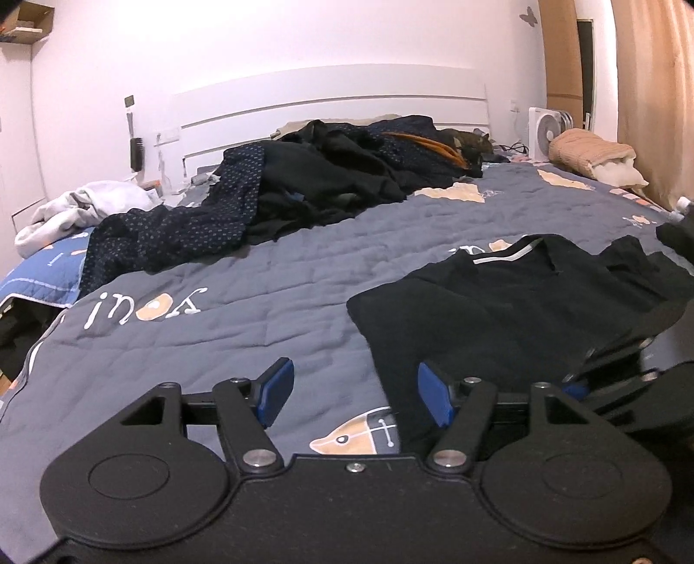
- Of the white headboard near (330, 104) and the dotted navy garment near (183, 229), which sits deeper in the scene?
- The white headboard is deeper.
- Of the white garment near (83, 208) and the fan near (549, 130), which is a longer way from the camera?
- The fan is the more distant one.
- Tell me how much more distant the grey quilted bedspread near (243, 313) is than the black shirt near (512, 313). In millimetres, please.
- About 55 mm further away.
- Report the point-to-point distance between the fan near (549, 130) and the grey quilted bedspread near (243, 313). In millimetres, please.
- 1934 mm
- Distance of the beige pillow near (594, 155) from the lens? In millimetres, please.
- About 1200 mm from the camera.
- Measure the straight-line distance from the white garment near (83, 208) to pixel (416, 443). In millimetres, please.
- ~1004 mm
